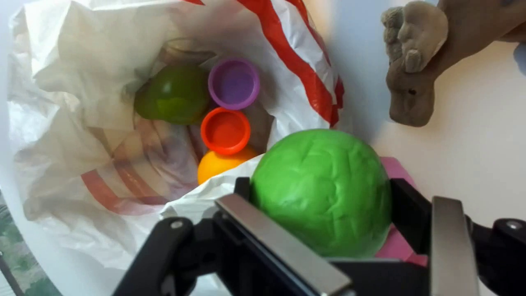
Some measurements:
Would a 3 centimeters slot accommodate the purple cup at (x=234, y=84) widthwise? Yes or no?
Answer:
No
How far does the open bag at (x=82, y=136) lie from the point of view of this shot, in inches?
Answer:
Its depth is about 12.0 inches.
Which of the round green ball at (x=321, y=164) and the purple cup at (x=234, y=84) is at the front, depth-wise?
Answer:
the round green ball
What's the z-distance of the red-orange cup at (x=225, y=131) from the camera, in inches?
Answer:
I'd estimate 12.4 inches.
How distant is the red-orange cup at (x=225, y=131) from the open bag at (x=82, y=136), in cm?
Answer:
Looks like 14.4 centimeters.
